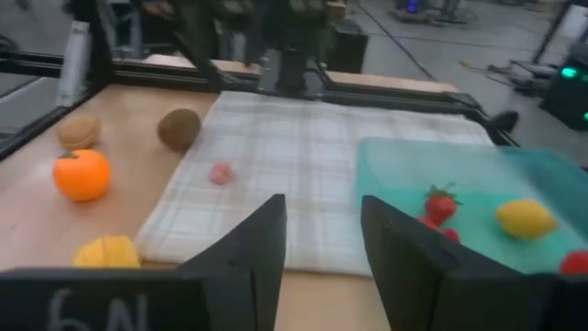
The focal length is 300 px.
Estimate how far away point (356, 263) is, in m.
0.289
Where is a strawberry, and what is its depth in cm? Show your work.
Position in the image: (442, 203)
Opposite edges: (437, 187), (446, 219)
Size in the image = sqrt((446 - 437)^2 + (219 - 187)^2) = 33 px
Actual size: about 3.6 cm
Distance from the camera = focal length * actual size / size in the image = 300 * 3.6 / 33 = 32.7 cm
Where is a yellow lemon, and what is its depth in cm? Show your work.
Position in the image: (527, 221)
Opposite edges: (517, 200), (536, 238)
Size in the image = sqrt((536 - 517)^2 + (238 - 200)^2) = 42 px
Actual size: about 4.3 cm
Distance from the camera = focal length * actual size / size in the image = 300 * 4.3 / 42 = 30.7 cm
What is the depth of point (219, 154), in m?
0.413
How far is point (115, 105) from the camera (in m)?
0.506
